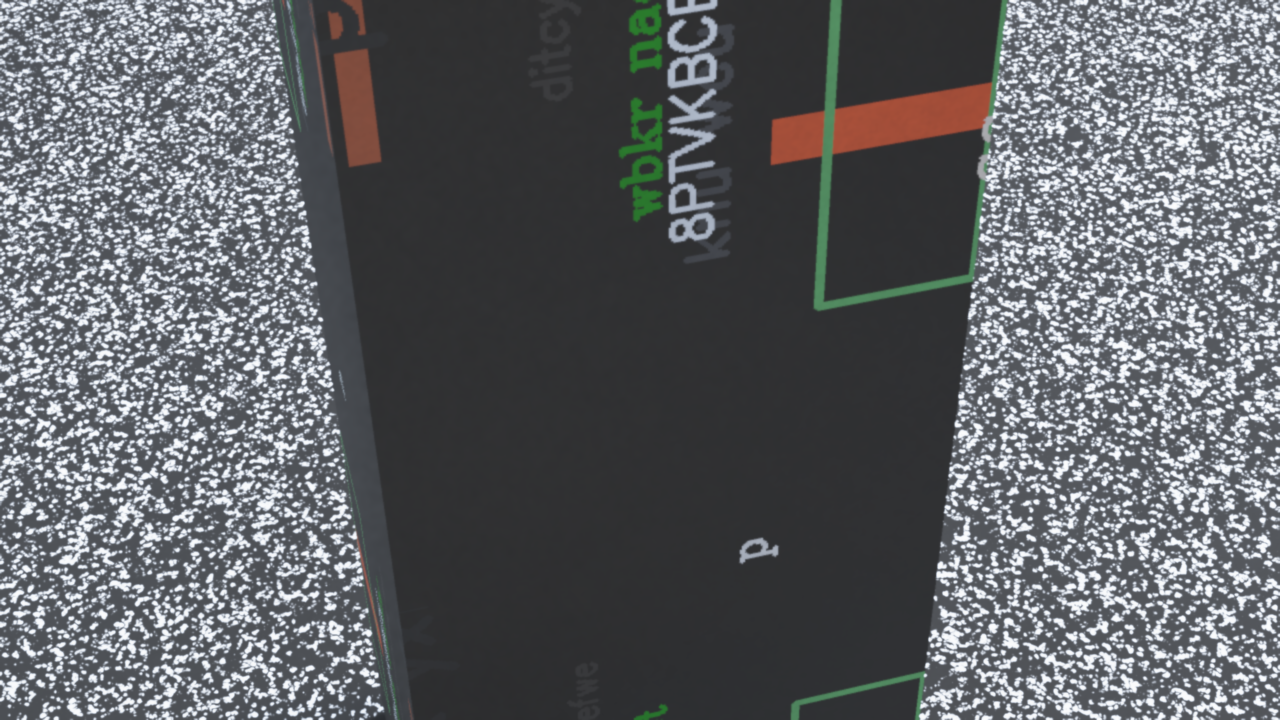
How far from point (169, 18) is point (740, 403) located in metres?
0.361

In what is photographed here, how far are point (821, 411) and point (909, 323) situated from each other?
0.016m

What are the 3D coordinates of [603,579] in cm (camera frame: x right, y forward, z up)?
(-0.5, 25.0, -2.8)

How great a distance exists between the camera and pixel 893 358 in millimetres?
239

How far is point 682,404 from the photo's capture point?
0.769 feet

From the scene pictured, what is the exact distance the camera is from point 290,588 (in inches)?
15.40

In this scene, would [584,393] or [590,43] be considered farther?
[584,393]

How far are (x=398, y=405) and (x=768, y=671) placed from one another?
7.6 cm

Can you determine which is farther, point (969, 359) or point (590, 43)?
point (969, 359)

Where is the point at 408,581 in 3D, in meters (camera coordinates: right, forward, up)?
(-0.028, 0.241, -0.027)

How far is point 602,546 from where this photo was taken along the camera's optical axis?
246 mm

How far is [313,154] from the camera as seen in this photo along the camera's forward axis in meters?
0.238

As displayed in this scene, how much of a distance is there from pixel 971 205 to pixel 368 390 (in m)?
0.071

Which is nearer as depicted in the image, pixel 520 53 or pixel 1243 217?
pixel 520 53

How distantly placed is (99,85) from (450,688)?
318 millimetres

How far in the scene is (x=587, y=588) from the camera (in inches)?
9.87

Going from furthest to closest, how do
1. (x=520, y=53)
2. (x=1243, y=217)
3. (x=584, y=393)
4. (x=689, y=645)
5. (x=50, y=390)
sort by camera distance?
1. (x=1243, y=217)
2. (x=50, y=390)
3. (x=689, y=645)
4. (x=584, y=393)
5. (x=520, y=53)

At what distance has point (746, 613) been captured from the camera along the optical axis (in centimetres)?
26.2

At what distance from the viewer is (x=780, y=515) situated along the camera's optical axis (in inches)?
9.90

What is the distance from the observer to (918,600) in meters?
0.270

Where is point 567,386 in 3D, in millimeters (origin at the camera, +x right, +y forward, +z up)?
(-8, 228, -3)

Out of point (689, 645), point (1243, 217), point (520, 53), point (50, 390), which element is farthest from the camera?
point (1243, 217)

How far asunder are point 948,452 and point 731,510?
2.9 centimetres
